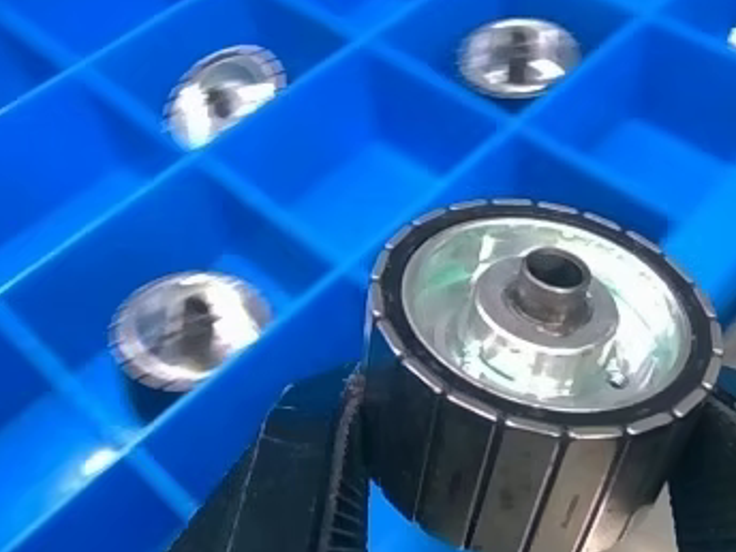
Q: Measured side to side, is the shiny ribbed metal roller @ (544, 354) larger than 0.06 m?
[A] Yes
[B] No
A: B
